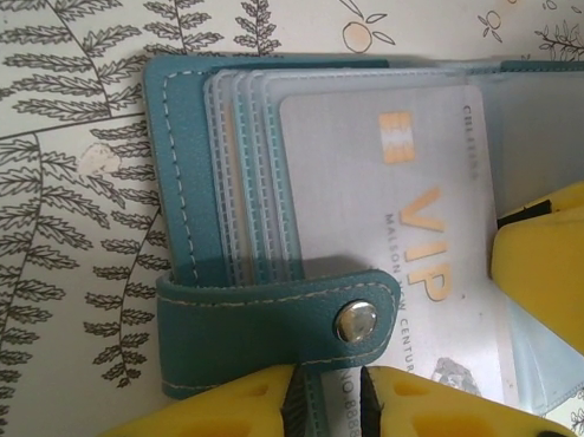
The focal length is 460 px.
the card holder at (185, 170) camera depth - 3.5 inches
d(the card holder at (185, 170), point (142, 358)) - 1.5 inches
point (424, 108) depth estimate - 4.1 inches
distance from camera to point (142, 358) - 3.6 inches
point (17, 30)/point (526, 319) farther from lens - Point (526, 319)
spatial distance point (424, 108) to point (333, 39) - 1.1 inches
